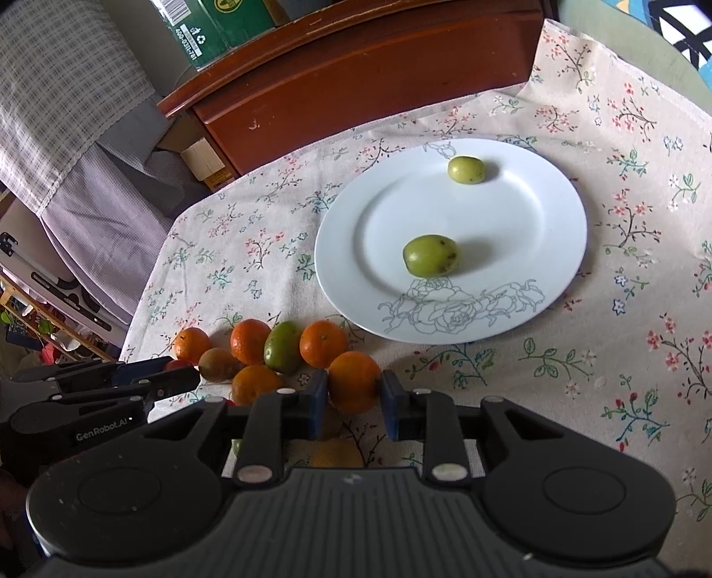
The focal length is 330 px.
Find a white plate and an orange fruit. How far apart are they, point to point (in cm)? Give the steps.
White plate: at (517, 225), depth ~ 20.7 cm
Orange fruit: at (322, 342), depth ~ 19.5 cm
Gap across the image ~ 15.3 cm
Depth gap = 20.7 - 19.5 = 1.2 cm
Distance = sqrt(gap across the image**2 + depth gap**2) = sqrt(15.3**2 + 1.2**2) = 15.3 cm
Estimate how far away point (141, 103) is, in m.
0.473
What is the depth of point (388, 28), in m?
0.252
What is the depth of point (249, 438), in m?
0.070
